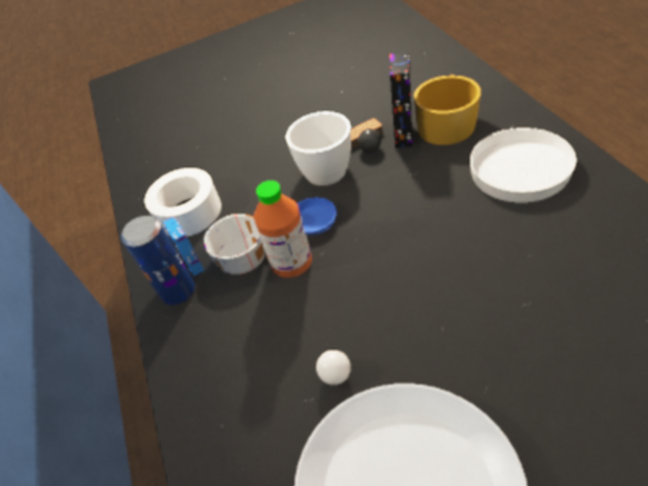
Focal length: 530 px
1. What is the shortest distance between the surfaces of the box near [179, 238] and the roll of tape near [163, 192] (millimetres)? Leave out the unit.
42
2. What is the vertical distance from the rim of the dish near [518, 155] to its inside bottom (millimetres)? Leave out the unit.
19
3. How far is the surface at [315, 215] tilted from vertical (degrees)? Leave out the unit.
89
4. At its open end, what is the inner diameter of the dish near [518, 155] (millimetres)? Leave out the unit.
142
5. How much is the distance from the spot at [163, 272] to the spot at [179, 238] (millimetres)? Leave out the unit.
59
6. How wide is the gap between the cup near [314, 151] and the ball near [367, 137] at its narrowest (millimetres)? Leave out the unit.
24
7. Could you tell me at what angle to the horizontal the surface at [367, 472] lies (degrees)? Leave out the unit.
0
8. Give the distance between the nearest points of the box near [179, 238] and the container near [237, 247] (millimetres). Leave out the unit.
17
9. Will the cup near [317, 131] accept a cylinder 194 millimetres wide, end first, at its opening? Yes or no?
no
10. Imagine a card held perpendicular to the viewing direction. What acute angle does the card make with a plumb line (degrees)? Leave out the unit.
46
